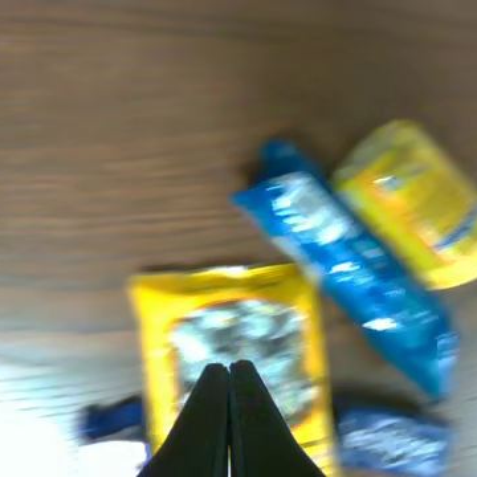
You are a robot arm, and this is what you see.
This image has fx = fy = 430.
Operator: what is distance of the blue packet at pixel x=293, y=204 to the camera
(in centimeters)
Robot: About 23.8 centimeters from the camera.
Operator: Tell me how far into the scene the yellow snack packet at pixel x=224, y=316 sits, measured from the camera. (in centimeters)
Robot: Estimated at 24.3 centimeters.
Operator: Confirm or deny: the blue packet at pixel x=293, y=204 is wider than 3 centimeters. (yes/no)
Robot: yes
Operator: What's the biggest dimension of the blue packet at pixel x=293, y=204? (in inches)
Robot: close to 6.9 inches
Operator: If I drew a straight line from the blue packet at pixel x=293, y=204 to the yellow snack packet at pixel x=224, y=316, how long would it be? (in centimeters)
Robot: roughly 7.3 centimeters
